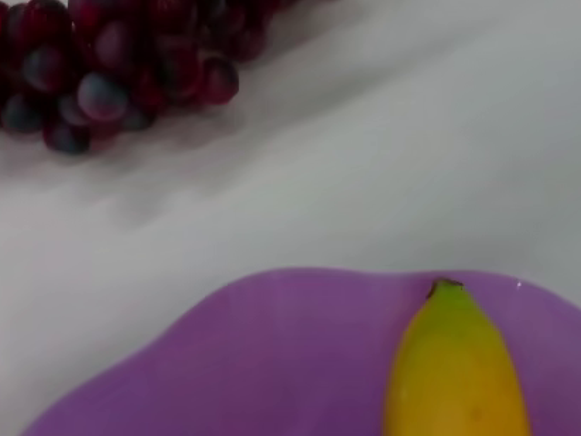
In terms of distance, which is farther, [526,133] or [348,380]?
[526,133]

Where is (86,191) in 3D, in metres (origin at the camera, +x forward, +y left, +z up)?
(0.312, 0.074, 0.010)

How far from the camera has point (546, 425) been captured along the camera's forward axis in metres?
0.228

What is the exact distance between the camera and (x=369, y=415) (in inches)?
9.59

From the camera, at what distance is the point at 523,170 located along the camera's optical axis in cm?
30.9

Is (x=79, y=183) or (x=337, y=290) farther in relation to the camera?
(x=79, y=183)

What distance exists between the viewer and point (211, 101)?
315mm

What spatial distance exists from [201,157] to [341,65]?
0.070 m

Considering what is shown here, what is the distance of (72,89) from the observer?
31.8 centimetres

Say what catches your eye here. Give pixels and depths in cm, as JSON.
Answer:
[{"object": "plate", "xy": [173, 431], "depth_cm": 23.2}]

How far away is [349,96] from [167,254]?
0.096 m

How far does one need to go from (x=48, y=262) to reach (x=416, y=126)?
0.468ft

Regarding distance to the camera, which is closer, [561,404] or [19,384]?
[561,404]

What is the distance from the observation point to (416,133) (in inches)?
12.61

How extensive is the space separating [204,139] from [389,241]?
8.2 cm

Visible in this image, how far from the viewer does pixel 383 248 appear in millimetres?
293

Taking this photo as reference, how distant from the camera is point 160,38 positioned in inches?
12.04

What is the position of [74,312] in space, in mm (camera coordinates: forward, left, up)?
(284, 72, -31)
